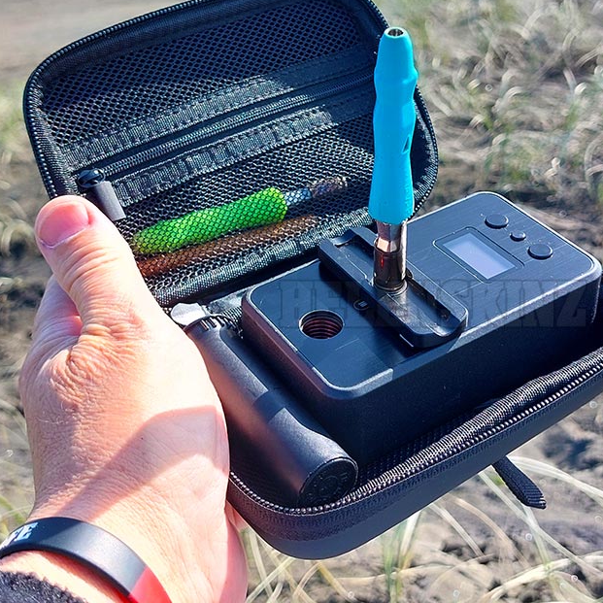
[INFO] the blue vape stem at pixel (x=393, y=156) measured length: 8.3 centimeters.
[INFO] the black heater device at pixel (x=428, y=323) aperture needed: 6.7 centimeters.
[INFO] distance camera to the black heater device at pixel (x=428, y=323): 40.9 centimeters.
